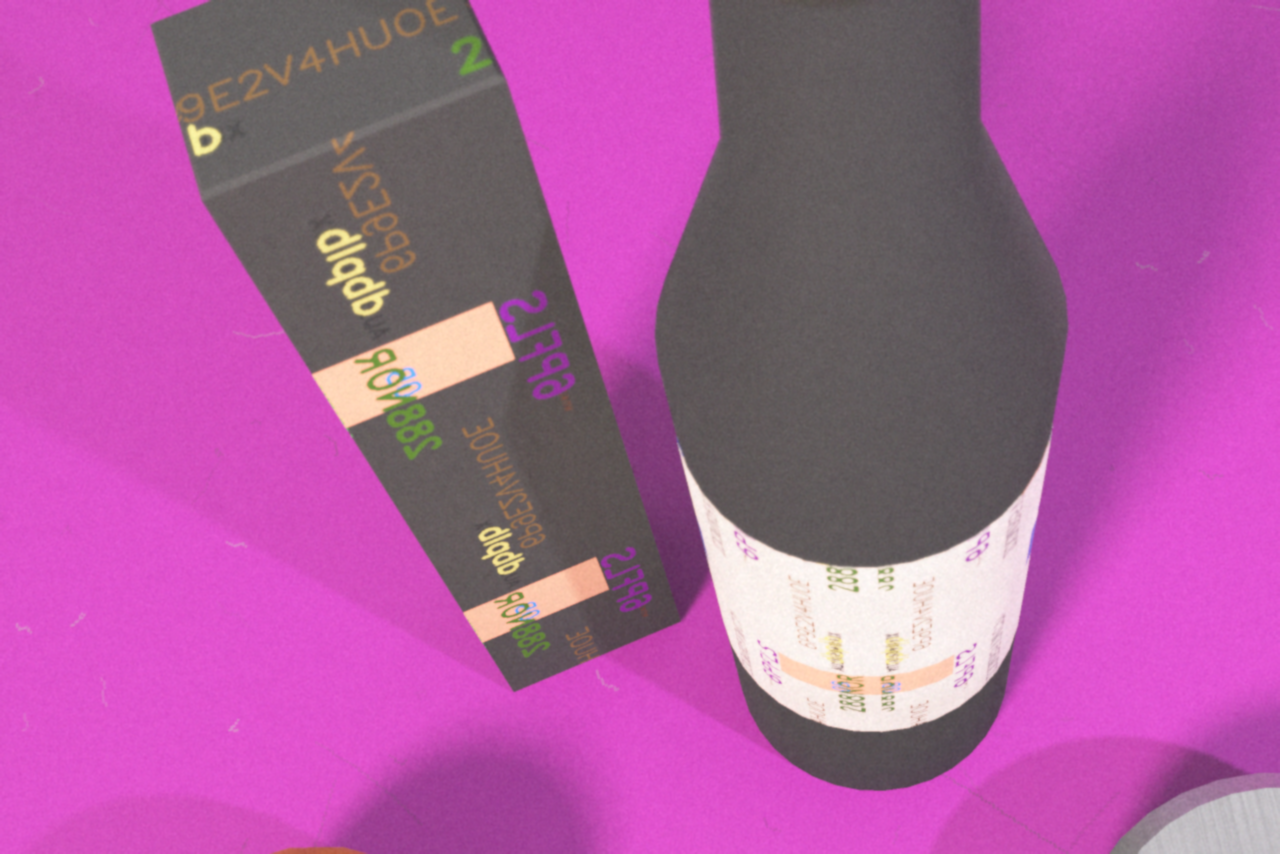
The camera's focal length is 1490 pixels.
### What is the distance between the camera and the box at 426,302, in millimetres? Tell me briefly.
Approximately 222 millimetres.

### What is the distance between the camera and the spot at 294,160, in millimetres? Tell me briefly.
Approximately 191 millimetres.

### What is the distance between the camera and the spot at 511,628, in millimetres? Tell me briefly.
Approximately 318 millimetres.

